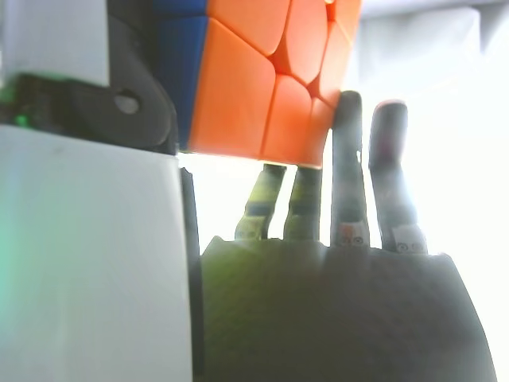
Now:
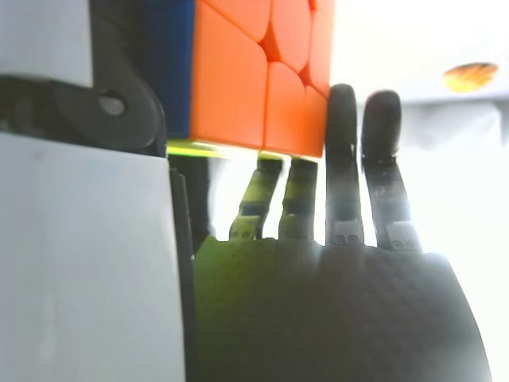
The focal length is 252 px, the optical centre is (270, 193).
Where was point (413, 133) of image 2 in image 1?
[390, 47]
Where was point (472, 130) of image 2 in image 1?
[449, 38]
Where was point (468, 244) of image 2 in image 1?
[445, 161]
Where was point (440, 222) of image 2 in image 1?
[417, 140]
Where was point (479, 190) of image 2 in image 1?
[456, 102]
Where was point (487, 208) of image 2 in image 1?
[465, 121]
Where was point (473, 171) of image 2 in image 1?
[451, 83]
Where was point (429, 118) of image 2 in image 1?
[406, 30]
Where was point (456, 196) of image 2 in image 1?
[433, 111]
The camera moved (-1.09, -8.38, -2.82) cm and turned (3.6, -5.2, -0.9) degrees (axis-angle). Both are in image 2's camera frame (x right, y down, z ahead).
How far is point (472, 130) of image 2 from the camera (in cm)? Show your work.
Match in image 1: (449, 38)
Lens distortion: too large to triangulate
Depth by eye ≈ 30.4 cm
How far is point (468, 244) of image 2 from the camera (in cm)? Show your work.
Match in image 1: (445, 161)
Lens distortion: too large to triangulate
Depth by eye ≈ 31.2 cm
